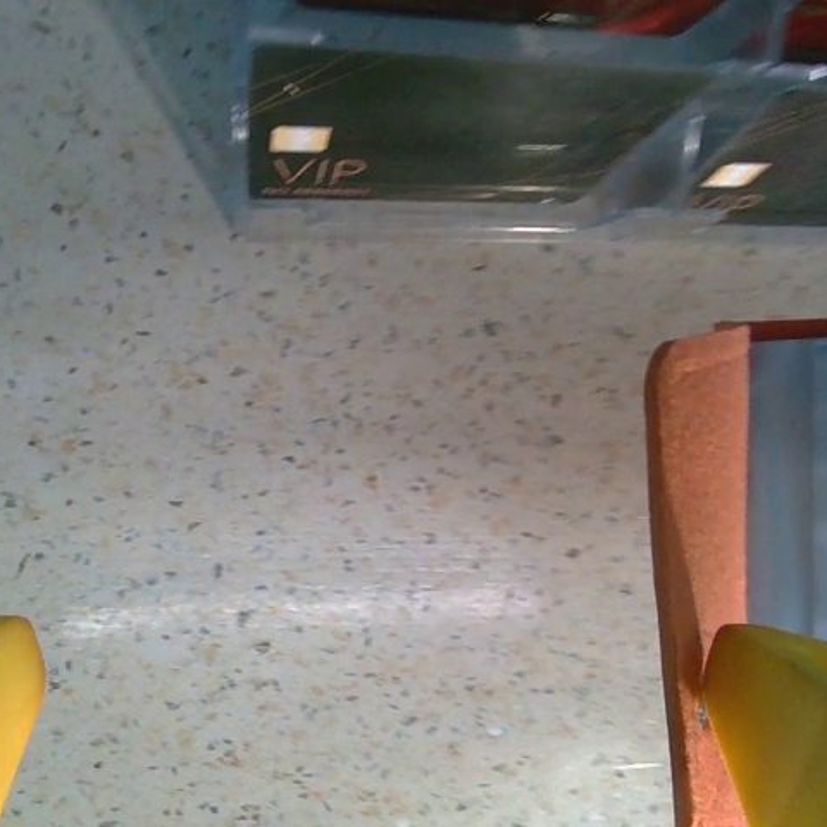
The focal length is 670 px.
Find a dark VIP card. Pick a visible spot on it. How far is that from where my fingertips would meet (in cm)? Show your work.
Where the fingertips would meet: at (370, 658), depth: about 9.3 cm
Dark VIP card: at (348, 124), depth: about 12.9 cm
Forward = object depth - fingertip depth = 12.9 - 9.3 = 3.6 cm
Right of the fingertips: about -0.4 cm
Down from the fingertips: about -9.0 cm
Total distance = sqrt(forward^2 + right^2 + down^2) = sqrt(3.6^2 + (-0.4)^2 + (-9.0)^2) = 9.7 cm
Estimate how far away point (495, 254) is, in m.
0.176
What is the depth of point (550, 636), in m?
0.207
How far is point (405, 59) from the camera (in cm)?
11.1
